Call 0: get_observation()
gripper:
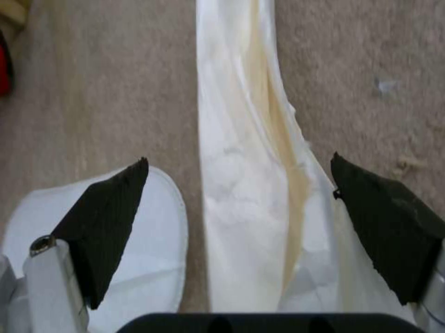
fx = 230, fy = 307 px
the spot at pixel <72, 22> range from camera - 0.33 m
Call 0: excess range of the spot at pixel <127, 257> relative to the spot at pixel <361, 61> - 0.05 m
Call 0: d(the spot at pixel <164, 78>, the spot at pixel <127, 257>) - 0.12 m
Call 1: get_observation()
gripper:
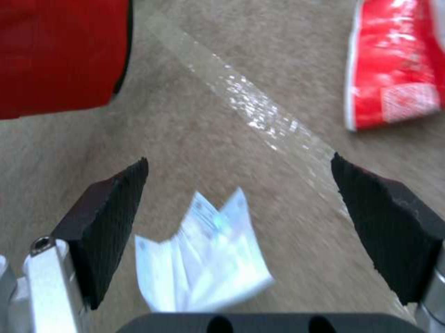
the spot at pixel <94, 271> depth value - 0.08 m
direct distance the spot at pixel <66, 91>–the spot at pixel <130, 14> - 0.10 m
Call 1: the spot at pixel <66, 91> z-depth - 0.25 m
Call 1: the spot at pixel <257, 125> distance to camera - 0.27 m
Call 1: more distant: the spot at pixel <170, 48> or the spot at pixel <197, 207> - The spot at pixel <170, 48>
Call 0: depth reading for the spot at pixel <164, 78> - 0.22 m
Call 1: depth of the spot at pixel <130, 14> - 0.28 m
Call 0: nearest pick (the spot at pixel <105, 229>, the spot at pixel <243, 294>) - The spot at pixel <105, 229>
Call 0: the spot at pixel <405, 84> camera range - 0.12 m
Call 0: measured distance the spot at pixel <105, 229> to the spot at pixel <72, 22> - 0.35 m
